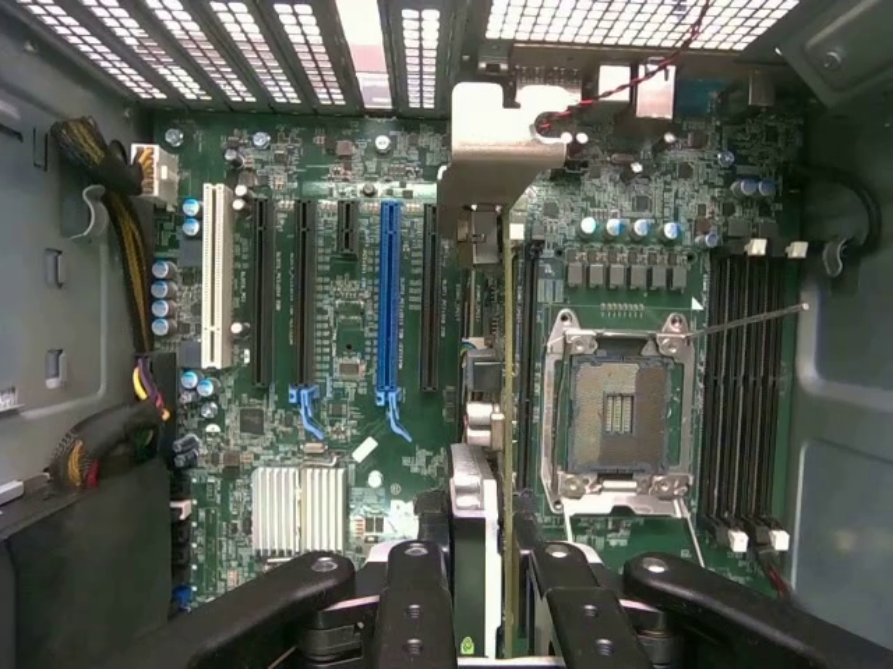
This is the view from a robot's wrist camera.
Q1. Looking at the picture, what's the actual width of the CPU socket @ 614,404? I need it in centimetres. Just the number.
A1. 7.6

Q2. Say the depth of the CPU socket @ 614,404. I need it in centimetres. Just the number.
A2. 27.5

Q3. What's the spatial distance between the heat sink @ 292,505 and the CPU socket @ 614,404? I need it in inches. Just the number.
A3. 6.6

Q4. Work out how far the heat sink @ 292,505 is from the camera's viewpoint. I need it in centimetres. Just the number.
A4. 26.6

